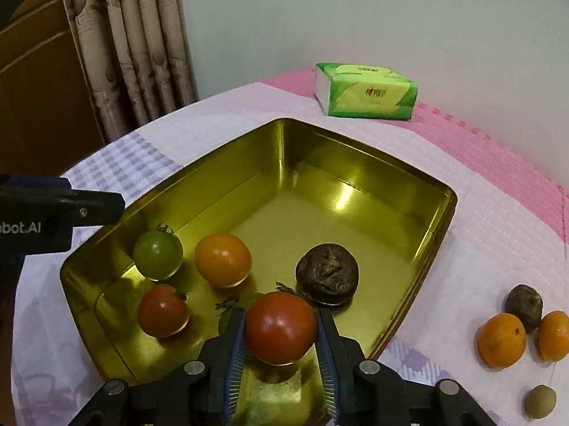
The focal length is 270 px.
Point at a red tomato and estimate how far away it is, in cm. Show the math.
Location: (281, 328)
Edge pixels: (246, 328), (317, 328)
Apparent size = 317 − 246 = 71 px
Actual size ≈ 2.8 cm
Depth = focal length × actual size / apparent size = 270 × 2.8 / 71 = 10.6 cm
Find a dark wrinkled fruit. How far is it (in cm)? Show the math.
Location: (327, 275)
Edge pixels: (295, 276), (358, 276)
Apparent size = 358 − 295 = 63 px
Actual size ≈ 3.9 cm
Depth = focal length × actual size / apparent size = 270 × 3.9 / 63 = 16.7 cm
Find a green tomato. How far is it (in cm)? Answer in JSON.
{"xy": [158, 254], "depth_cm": 16.6}
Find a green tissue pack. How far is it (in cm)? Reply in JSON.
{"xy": [366, 90], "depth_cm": 30.6}
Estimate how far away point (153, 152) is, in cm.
30.4
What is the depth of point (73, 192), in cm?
9.5
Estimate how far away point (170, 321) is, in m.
0.144
